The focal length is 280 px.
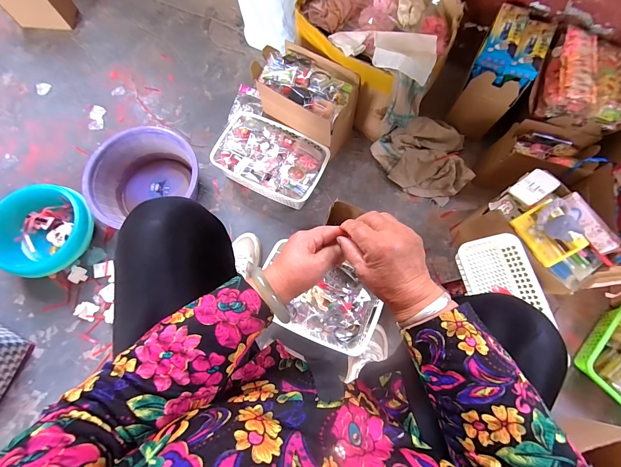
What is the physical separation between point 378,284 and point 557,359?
239 millimetres

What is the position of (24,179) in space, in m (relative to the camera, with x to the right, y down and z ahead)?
(-0.844, -0.158, 0.835)

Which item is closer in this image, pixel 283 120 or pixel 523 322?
pixel 523 322

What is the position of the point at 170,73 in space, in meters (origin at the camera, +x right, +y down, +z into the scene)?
(-0.475, -0.541, 0.956)

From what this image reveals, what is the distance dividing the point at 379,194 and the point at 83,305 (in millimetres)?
889

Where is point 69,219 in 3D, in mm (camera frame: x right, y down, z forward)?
(-669, -38, 784)

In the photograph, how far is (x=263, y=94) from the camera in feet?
2.452

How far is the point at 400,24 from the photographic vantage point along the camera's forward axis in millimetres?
723

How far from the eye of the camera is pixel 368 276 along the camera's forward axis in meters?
0.311

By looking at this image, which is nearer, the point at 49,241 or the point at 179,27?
the point at 49,241

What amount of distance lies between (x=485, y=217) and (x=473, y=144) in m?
0.369

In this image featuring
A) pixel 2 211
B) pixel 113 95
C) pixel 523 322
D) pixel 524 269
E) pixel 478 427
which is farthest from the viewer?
pixel 113 95

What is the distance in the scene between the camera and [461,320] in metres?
0.289

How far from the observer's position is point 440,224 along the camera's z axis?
0.838 m

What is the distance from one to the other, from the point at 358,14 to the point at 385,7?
2.74 inches

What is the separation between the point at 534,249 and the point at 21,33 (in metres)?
1.665

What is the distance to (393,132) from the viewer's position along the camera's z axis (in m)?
0.850

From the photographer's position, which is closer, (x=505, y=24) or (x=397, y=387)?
(x=397, y=387)

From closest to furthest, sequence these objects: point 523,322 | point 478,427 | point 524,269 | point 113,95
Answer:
point 478,427 → point 523,322 → point 524,269 → point 113,95

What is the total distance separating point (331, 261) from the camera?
33.3cm

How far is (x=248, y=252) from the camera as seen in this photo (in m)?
0.752

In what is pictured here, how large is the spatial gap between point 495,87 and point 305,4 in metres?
0.537

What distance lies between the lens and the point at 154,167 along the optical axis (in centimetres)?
84.8
